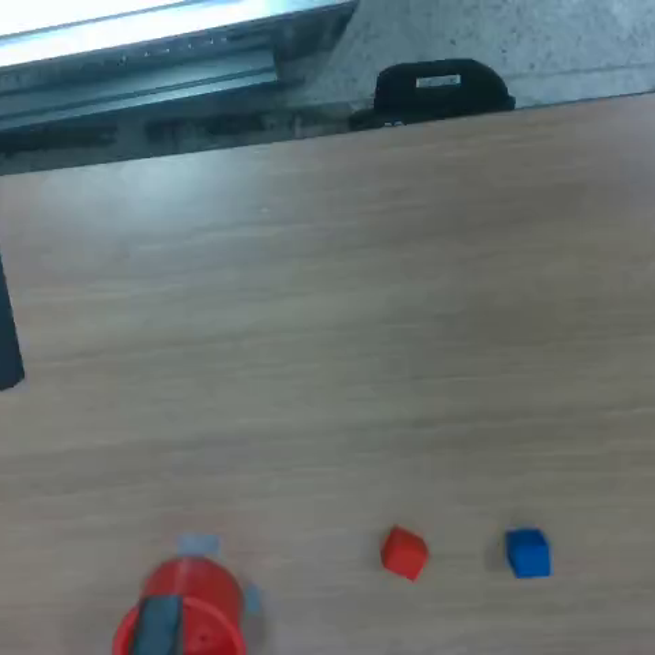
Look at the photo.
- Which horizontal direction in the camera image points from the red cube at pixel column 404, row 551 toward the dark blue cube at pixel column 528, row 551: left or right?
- Right
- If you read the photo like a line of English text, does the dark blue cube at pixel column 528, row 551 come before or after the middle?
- After
